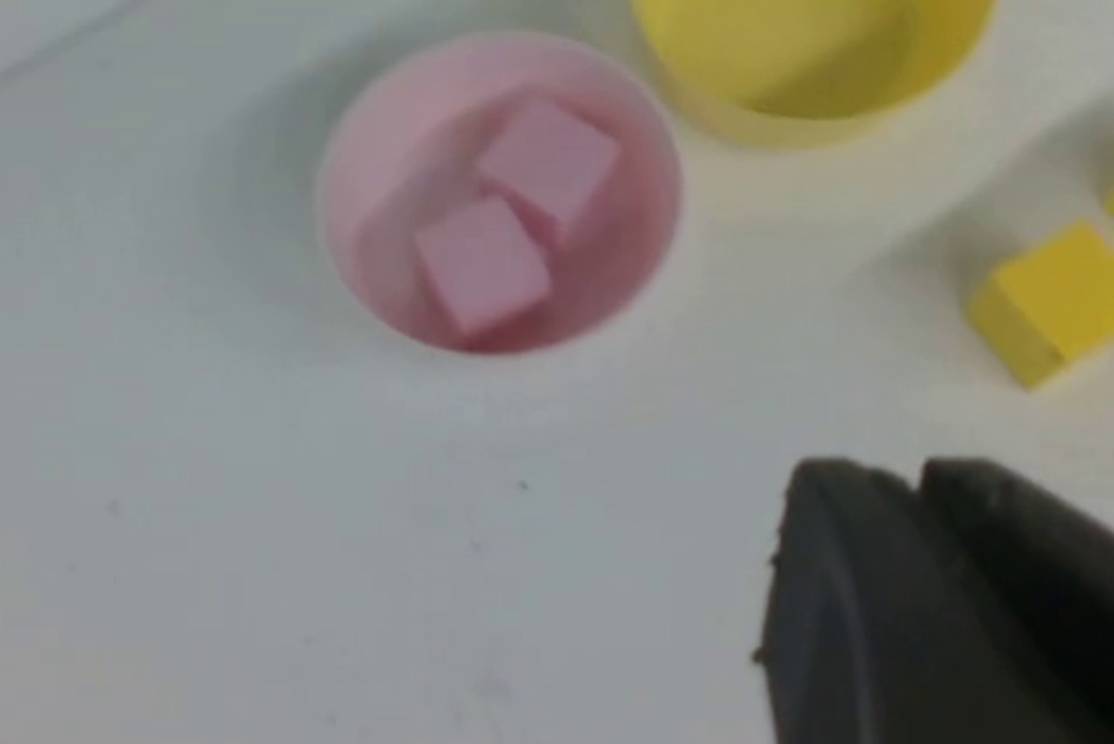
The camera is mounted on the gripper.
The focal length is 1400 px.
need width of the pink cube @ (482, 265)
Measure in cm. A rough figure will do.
about 4 centimetres
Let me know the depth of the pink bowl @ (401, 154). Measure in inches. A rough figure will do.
about 20 inches
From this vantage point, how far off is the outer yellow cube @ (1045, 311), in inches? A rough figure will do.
about 18 inches
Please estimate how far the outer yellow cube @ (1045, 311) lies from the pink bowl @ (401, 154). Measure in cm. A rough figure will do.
about 22 centimetres
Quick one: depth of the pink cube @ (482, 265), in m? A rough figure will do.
about 0.48 metres
